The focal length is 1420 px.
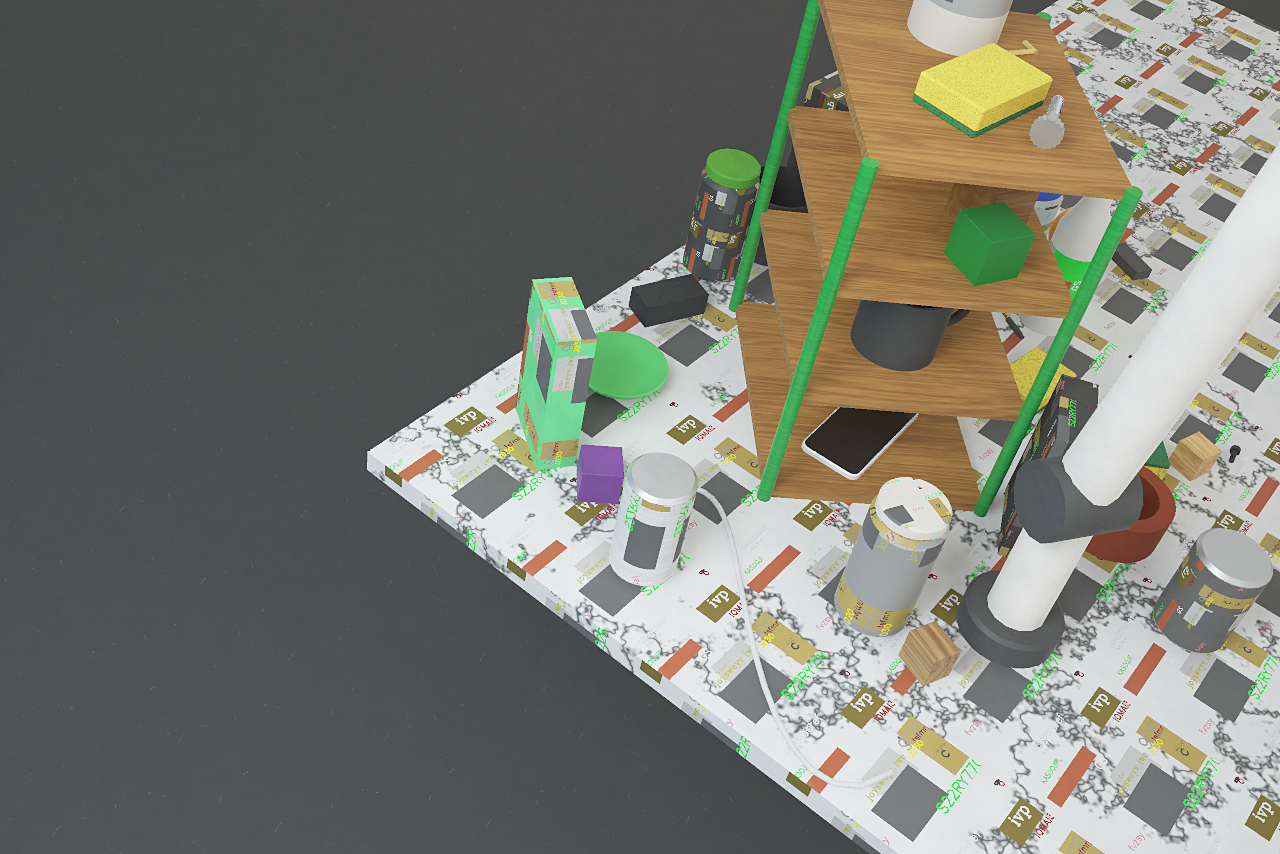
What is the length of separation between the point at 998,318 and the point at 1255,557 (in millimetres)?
490

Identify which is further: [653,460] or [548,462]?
[548,462]

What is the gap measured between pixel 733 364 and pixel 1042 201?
44.5cm

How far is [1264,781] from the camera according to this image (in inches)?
51.05

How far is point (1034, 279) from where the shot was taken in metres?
1.324

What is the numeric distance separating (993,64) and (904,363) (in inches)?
11.73

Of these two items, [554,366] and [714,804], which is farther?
[714,804]

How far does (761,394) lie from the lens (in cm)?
155.2

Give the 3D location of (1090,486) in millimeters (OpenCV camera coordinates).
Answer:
(379, 50, 1194)

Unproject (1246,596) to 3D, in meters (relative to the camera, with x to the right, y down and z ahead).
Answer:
(0.569, 0.159, 1.331)

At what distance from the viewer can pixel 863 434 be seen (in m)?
1.519

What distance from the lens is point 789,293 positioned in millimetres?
1469

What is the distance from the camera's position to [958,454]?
5.028 feet

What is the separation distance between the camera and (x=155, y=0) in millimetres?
3150

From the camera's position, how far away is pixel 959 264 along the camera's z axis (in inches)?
51.68

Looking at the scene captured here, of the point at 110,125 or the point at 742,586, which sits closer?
the point at 742,586

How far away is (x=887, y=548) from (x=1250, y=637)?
0.437 meters

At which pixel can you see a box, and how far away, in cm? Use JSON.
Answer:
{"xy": [554, 372], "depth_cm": 134.0}
